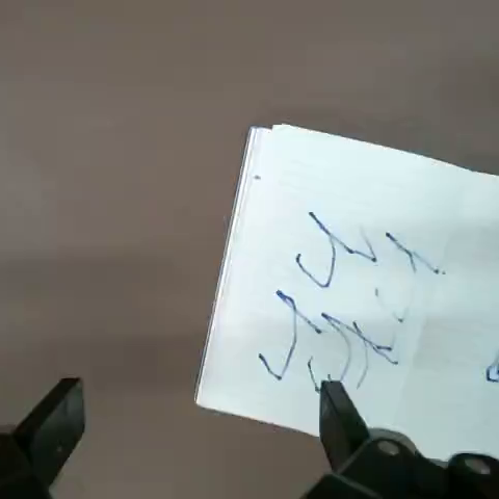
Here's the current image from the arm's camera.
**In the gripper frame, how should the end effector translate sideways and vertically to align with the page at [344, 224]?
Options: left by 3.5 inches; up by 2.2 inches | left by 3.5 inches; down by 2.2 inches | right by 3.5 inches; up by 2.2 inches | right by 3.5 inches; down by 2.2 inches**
right by 3.5 inches; up by 2.2 inches

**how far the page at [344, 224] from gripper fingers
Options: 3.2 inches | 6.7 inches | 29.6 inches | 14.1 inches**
6.7 inches

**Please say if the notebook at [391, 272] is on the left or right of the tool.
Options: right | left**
right

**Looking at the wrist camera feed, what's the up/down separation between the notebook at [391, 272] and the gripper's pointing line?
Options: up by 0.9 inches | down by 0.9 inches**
up by 0.9 inches

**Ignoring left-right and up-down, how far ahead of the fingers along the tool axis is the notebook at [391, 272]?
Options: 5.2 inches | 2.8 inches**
5.2 inches

